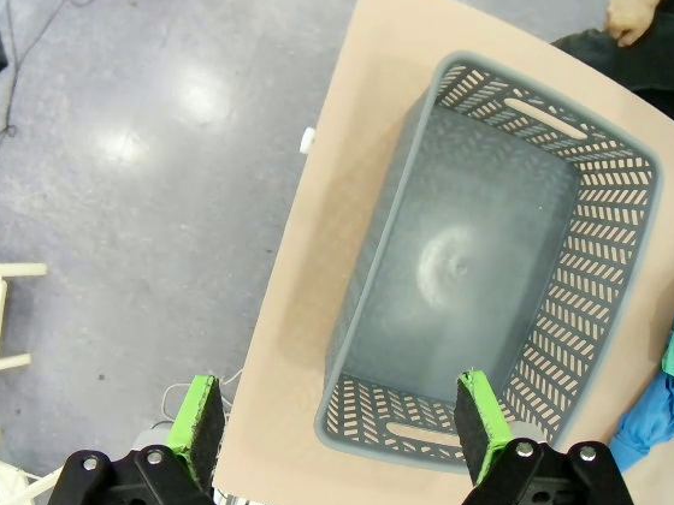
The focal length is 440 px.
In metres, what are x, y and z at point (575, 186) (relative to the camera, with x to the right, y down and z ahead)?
(0.252, -0.068, 0.411)

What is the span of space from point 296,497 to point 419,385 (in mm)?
198

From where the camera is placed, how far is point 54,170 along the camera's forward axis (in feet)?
3.982

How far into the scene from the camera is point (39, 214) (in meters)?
1.228

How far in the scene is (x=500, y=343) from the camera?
0.437m

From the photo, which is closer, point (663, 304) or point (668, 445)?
point (663, 304)

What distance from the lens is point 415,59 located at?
1.274ft

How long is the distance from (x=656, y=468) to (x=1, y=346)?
193.2 centimetres

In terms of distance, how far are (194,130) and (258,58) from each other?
0.945 feet

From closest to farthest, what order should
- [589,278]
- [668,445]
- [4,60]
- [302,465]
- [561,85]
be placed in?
[589,278] → [561,85] → [302,465] → [668,445] → [4,60]

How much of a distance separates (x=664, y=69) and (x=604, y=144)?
1.438 ft

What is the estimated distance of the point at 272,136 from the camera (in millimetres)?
1232

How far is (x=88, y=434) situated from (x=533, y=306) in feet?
5.155

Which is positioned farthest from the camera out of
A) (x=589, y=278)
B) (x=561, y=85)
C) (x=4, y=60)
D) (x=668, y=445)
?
(x=4, y=60)

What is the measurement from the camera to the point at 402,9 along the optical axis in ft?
1.245

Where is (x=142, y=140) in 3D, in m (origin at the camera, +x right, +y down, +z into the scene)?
(-0.591, -0.342, 1.216)

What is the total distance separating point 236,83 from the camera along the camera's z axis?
1.207m

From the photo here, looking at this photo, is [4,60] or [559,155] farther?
[4,60]

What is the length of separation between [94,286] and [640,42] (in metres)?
1.555

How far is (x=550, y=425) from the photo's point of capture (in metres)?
0.342

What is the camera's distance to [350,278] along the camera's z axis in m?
0.418

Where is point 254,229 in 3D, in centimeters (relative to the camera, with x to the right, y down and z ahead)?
(-24.1, -6.8, 126.4)

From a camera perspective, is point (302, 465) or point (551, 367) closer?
point (551, 367)
